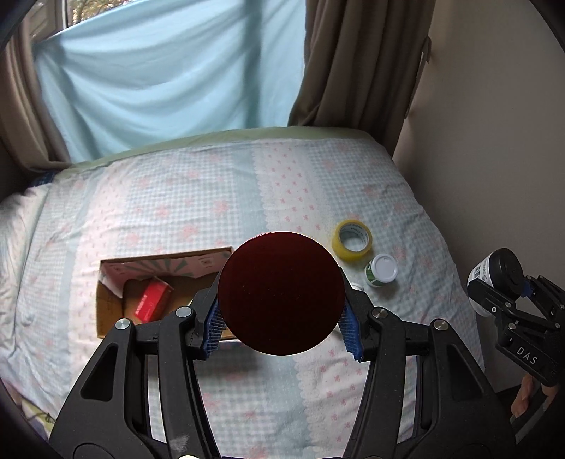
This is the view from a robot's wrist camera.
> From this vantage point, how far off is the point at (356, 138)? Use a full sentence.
Relative to the camera, the point at (356, 138) sits at a depth of 78.3 cm.
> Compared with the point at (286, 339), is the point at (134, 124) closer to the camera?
No.
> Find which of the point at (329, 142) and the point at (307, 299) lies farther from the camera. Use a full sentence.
Comparing the point at (307, 299) and the point at (329, 142), the more distant object is the point at (329, 142).
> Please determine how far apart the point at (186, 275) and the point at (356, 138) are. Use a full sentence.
A string stretched from the point at (186, 275) to the point at (356, 138) would measure 75.1 cm.
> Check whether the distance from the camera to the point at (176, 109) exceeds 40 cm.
Yes.
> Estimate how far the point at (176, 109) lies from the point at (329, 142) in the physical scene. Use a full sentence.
The direct distance between the point at (329, 142) and the point at (176, 109) works out to 68.3 cm.
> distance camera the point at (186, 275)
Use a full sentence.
The camera is separated from the point at (186, 275) by 43.3 cm.
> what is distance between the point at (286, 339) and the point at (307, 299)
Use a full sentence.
Measured point to point, the point at (286, 339) and the point at (307, 299) are 1.9 cm apart.
